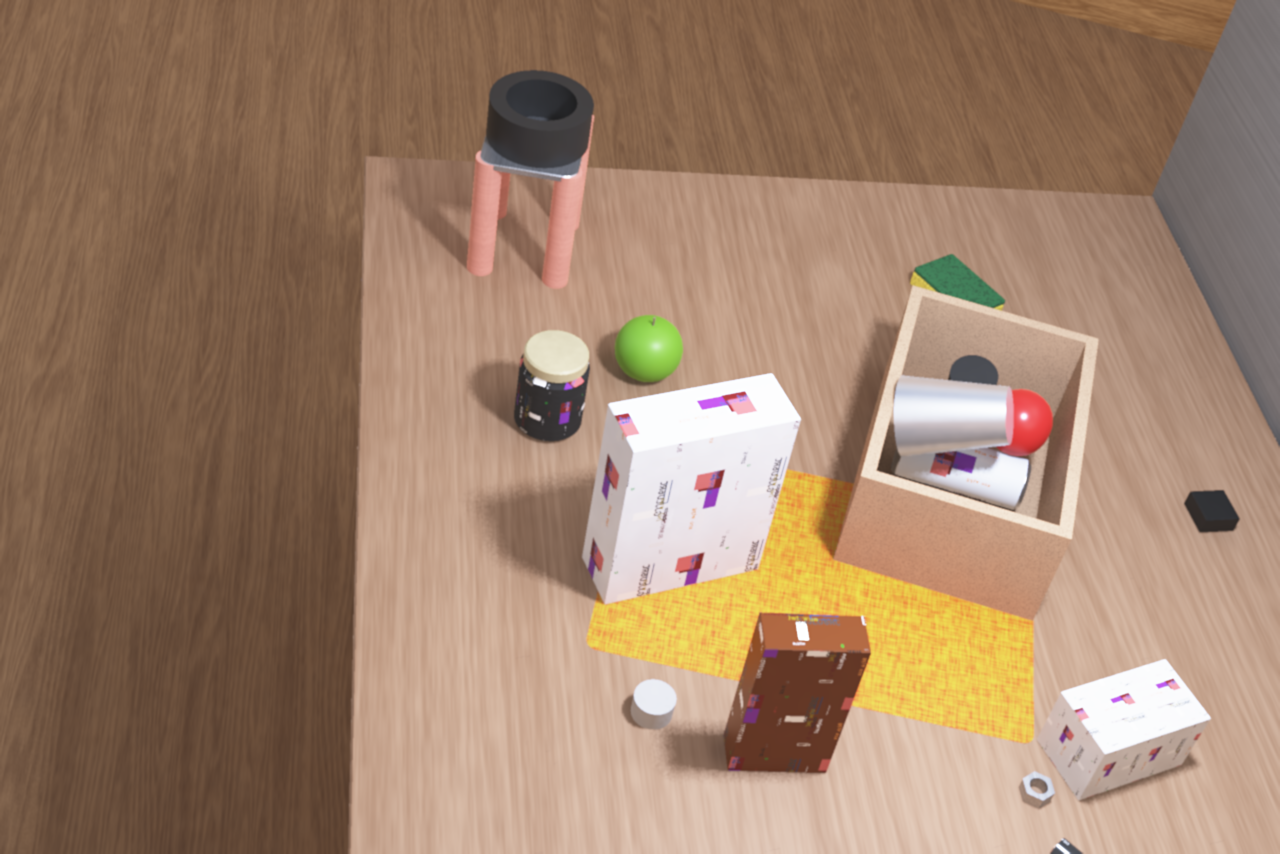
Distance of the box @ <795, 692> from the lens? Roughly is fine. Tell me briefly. The camera is 1.4 m from the box @ <795, 692>.
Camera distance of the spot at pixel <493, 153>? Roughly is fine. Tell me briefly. Its depth is about 1.8 m.
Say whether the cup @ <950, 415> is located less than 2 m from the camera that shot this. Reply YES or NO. YES
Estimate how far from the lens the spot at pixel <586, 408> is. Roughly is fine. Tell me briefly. 1.8 m from the camera.
